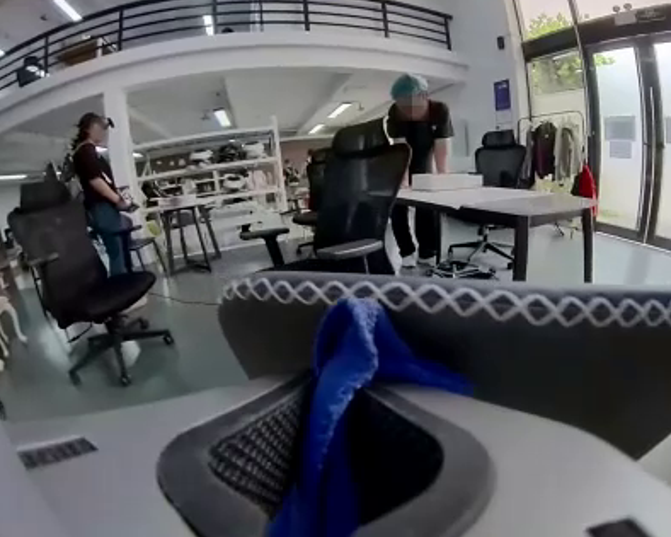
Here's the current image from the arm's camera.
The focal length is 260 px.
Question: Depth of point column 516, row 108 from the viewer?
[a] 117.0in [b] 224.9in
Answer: [a]

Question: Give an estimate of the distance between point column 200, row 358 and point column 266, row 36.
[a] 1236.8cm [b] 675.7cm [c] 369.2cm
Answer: [c]

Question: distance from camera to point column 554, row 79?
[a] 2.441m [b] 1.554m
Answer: [a]

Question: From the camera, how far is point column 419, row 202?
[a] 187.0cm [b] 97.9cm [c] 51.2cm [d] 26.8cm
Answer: [b]

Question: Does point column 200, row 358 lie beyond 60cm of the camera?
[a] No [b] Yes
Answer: [b]

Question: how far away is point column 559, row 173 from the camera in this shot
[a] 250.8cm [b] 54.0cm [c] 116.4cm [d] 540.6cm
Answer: [a]

